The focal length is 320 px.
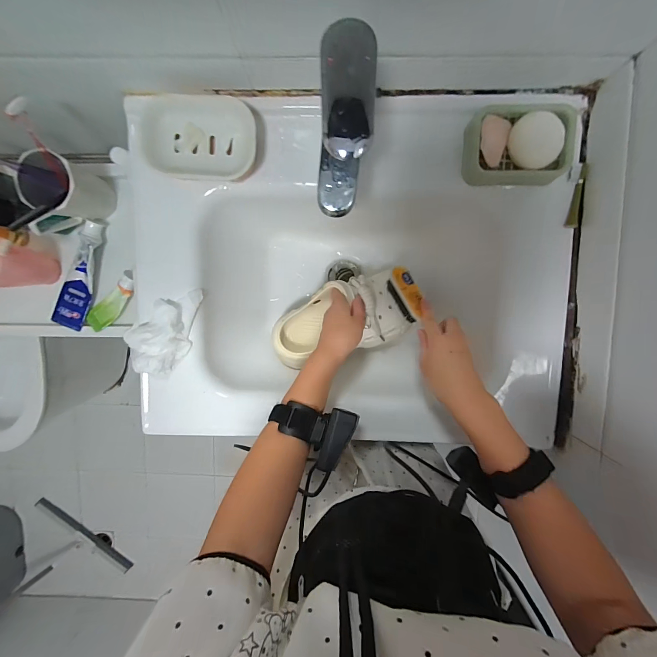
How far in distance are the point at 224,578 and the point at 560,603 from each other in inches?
12.36

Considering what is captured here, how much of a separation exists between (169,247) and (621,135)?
1.894ft

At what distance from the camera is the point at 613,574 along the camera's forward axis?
0.292 meters

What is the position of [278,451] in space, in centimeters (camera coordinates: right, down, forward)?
(-5.3, 13.1, 33.8)

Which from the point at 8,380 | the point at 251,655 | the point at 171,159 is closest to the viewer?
the point at 251,655

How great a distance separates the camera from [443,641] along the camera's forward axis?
198 mm

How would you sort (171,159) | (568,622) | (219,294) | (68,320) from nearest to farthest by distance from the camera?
(568,622) → (171,159) → (219,294) → (68,320)

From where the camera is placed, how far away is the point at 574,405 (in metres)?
0.433

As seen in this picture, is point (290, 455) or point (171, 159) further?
point (171, 159)

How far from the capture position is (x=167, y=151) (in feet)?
1.364

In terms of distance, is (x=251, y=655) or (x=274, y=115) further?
(x=274, y=115)

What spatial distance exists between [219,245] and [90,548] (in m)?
1.584

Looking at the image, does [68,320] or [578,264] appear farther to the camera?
[68,320]

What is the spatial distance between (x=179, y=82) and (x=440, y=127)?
39.6cm

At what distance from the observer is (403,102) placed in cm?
42.0

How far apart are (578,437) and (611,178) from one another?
0.327m

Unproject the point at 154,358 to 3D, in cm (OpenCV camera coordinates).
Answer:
(-24.1, 4.2, 44.2)

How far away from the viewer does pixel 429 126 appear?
0.433 meters

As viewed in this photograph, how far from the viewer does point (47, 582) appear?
1230mm

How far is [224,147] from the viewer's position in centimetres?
41.7

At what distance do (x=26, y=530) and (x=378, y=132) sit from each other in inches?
79.06

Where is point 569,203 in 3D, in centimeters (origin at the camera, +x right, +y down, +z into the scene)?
(32.0, -16.6, 42.2)

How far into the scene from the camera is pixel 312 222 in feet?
1.800
